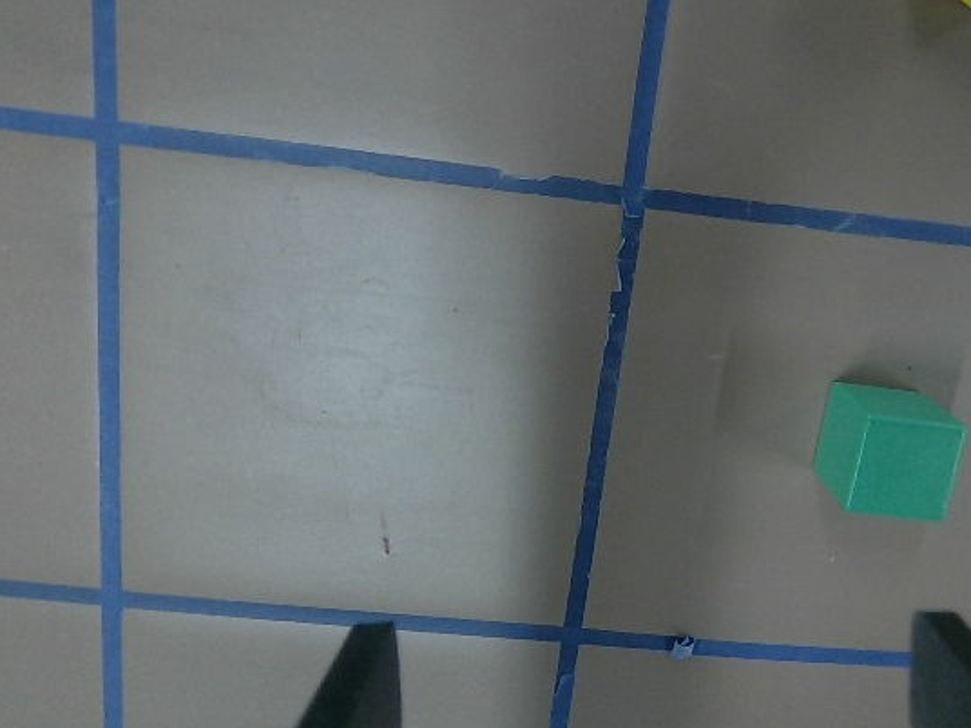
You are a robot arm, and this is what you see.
Query: How deep is the green cube @ <886, 450> relative to the fingertips, in the gripper's pointing direction?
Result: 8.8 inches
Query: I need to center on the green cube @ <886, 450>. Shift left or right?
Result: right
